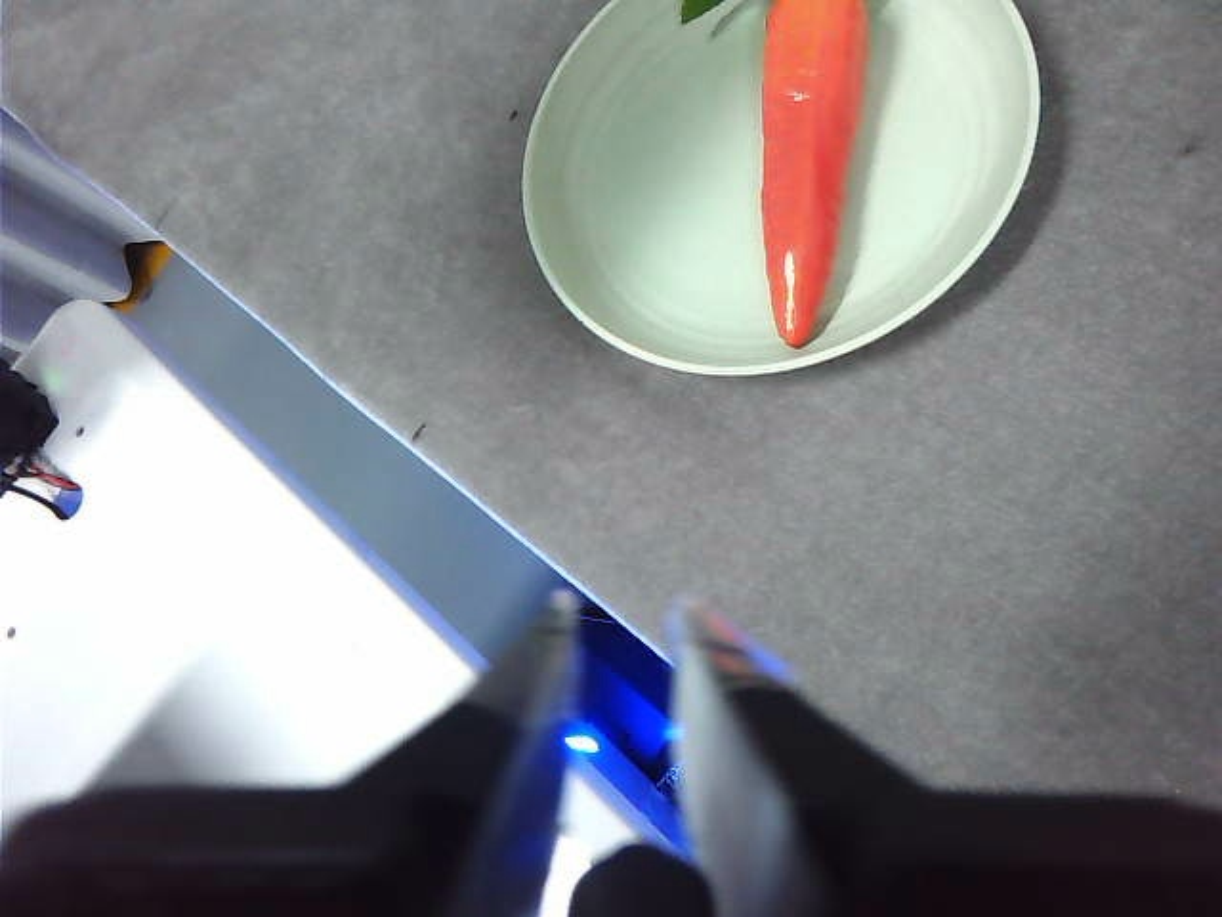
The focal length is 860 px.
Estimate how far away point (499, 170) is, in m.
0.408
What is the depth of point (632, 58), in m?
0.398
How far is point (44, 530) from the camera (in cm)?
44.5
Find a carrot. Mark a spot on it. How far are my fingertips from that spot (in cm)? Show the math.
Where the fingertips would meet: at (625, 621), depth ≈ 13.4 cm
Carrot: at (816, 39), depth ≈ 32.3 cm
Forward = object depth − fingertip depth = 32.3 − 13.4 = 18.9 cm
Right of the fingertips ≈ 7.1 cm
Down from the fingertips ≈ -18.2 cm
Distance = √(forward² + right² + down²) = √(18.9² + 7.1² + (-18.2)²) = 27.2 cm
